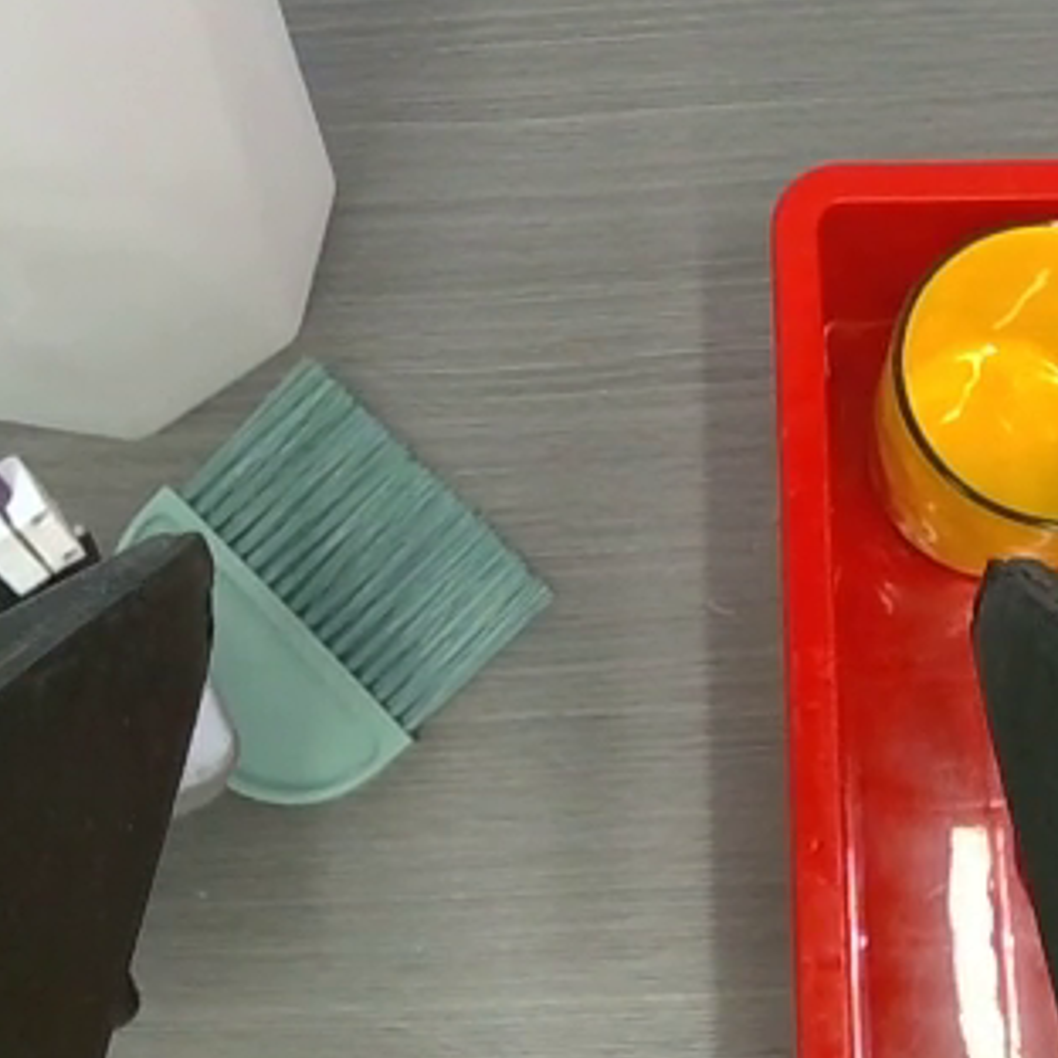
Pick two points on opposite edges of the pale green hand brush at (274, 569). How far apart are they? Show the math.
Physical span ≈ 11.4 cm
Opposite edges: (191, 486), (426, 721)
Apparent span = √((426 − 191)² + (721 − 486)²) = 332 px
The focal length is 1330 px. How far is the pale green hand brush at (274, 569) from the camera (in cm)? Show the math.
Distance = focal length × physical span ÷ apparent span = 1330 × 11.4 ÷ 332 = 45.7 cm
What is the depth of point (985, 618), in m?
0.15
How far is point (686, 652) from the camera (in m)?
0.42
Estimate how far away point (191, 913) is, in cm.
40.7
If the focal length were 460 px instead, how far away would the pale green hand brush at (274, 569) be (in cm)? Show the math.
Distance = focal length × physical span ÷ apparent span = 460 × 11.4 ÷ 332 = 15.8 cm
